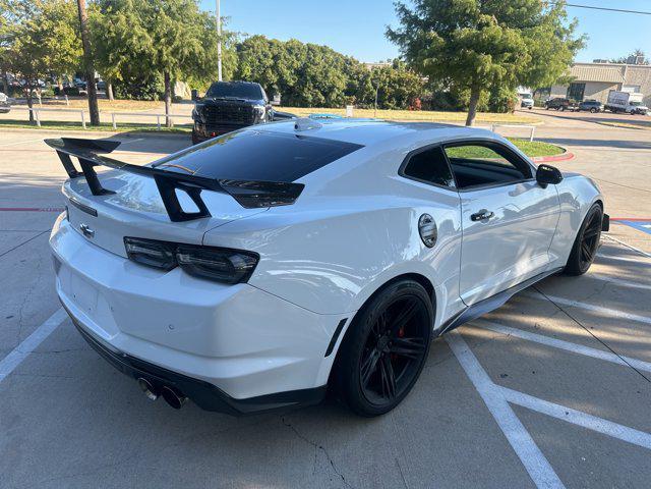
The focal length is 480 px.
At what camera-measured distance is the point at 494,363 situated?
3.39m

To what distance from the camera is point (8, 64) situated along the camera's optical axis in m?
21.0

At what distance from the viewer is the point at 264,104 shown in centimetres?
1338

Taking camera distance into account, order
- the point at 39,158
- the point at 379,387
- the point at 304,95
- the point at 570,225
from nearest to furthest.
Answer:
1. the point at 379,387
2. the point at 570,225
3. the point at 39,158
4. the point at 304,95

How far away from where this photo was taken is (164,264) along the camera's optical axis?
2.09m

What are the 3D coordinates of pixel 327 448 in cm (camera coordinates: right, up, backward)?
(1, -106, -251)

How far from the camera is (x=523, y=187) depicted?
12.2 ft

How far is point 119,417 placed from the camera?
2.69m

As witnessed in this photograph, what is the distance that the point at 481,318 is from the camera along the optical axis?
163 inches

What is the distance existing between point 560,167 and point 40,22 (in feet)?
76.9

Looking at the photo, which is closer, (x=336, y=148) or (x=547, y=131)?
(x=336, y=148)

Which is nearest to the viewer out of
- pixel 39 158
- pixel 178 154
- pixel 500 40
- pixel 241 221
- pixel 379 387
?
pixel 241 221

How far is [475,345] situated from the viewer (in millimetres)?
3629

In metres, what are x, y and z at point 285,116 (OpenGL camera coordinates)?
(-1.26, 4.02, -15.23)

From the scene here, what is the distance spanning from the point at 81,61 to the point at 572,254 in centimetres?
2194

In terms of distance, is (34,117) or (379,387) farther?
(34,117)

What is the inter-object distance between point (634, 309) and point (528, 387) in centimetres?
193

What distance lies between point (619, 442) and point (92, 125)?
22.1 m

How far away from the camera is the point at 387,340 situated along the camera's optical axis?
2.69 metres

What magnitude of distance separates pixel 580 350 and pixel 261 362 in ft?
8.68

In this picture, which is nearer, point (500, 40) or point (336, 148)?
point (336, 148)

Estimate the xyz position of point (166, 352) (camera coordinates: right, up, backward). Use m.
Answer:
(-0.69, -0.47, -2.09)

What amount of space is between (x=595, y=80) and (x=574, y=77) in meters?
67.4
